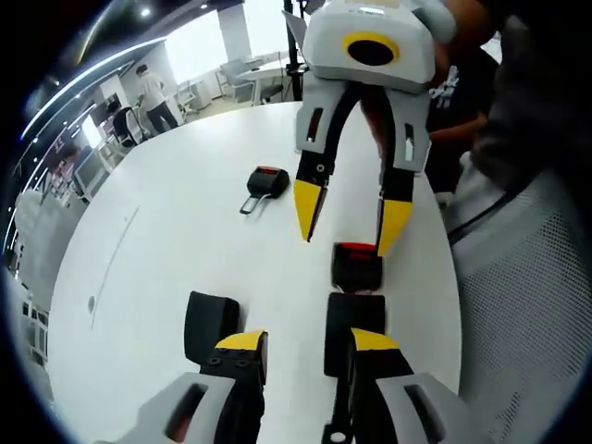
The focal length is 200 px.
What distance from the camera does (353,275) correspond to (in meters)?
0.174

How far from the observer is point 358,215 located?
0.242 meters

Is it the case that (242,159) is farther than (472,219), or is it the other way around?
(242,159)

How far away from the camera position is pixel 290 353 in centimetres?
16.1

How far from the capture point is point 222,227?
25.4 cm

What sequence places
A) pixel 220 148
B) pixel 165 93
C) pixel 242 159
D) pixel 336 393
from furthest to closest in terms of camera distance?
pixel 165 93 → pixel 220 148 → pixel 242 159 → pixel 336 393

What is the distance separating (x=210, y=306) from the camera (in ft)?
0.533

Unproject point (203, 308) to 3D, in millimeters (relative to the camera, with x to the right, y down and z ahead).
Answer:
(-98, 71, 162)

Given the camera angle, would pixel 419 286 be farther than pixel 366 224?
No

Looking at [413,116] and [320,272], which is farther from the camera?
[320,272]

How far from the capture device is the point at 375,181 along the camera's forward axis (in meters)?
0.274

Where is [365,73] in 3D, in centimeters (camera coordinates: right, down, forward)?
(3.7, -9.8, 8.5)

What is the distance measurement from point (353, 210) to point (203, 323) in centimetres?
21.7

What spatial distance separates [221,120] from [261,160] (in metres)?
0.349

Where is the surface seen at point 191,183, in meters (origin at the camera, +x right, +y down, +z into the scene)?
(-0.218, -0.100, 0.324)

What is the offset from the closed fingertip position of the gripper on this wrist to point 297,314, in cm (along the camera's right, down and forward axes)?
(-1.1, 1.9, 6.7)

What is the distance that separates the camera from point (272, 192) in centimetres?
25.9

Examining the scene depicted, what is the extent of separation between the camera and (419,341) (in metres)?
0.150

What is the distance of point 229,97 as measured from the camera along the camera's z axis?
10.555 feet

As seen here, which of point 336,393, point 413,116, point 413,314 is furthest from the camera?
point 413,314

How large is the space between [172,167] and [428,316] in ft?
1.842

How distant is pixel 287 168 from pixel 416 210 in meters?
0.210

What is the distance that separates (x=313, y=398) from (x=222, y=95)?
497.1cm

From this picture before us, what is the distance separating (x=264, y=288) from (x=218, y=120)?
586 millimetres

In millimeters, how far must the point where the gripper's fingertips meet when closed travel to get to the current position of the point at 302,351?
69

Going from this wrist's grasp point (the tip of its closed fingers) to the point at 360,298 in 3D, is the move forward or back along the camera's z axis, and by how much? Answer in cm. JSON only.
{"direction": "forward", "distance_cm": 3.9}

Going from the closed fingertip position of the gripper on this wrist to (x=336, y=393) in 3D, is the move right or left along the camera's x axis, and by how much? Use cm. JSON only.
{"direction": "right", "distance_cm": 2.5}
